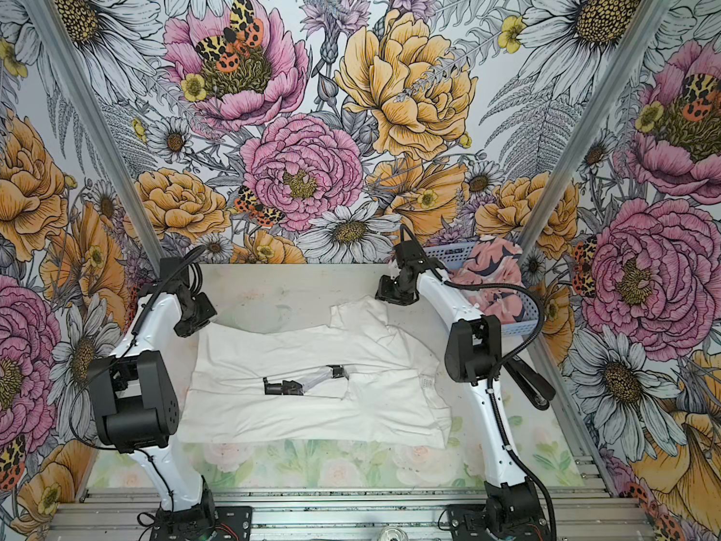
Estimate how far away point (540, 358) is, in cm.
103.9
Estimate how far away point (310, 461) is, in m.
0.842
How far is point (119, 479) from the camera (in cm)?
81.5
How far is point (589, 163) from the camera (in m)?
0.929
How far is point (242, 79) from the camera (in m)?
0.840
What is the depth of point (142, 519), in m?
0.749
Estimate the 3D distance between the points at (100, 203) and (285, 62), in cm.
57.0
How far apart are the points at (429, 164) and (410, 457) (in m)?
0.754
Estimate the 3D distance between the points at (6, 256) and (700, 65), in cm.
128.3
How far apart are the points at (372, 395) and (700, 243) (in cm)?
70.8
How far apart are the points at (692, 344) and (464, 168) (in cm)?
62.8
